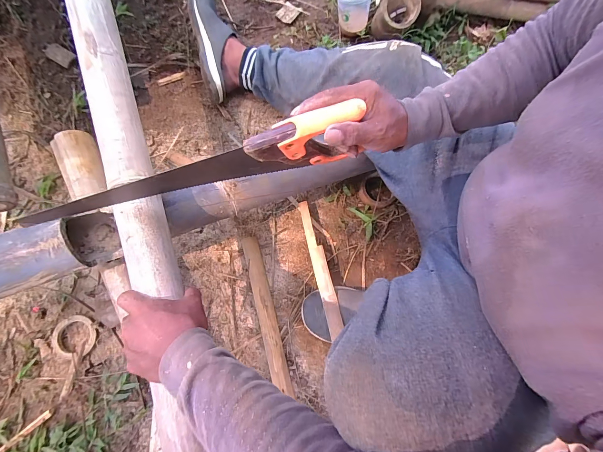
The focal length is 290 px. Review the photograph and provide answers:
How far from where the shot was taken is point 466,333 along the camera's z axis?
0.217m

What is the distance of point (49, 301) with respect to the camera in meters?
0.620

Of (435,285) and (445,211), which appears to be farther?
(445,211)

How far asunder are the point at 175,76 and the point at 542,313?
2.729 ft

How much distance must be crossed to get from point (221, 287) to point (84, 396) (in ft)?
1.103

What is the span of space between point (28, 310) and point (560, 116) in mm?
907

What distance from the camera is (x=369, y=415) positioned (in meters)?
0.198

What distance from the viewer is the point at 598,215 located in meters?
0.159

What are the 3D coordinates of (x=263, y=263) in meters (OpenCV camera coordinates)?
(-0.083, 0.082, 0.625)

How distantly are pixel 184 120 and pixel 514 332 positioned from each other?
736 millimetres

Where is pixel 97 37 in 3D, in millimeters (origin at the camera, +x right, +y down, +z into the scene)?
(-308, -284, 438)

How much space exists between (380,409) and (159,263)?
0.324 meters

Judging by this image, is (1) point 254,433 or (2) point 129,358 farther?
(2) point 129,358

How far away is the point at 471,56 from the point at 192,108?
689mm

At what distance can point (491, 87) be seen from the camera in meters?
0.329

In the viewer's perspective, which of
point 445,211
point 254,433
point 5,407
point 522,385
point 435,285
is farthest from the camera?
point 5,407

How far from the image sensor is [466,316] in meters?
0.237

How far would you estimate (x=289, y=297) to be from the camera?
615mm

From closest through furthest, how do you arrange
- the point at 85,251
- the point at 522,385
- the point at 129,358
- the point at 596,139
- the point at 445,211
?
the point at 596,139 < the point at 522,385 < the point at 129,358 < the point at 445,211 < the point at 85,251

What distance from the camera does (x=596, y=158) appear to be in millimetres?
166

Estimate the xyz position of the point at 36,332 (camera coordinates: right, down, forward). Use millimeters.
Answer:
(-552, 223, 605)

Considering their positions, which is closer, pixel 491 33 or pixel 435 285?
pixel 435 285

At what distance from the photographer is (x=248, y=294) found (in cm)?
61.7
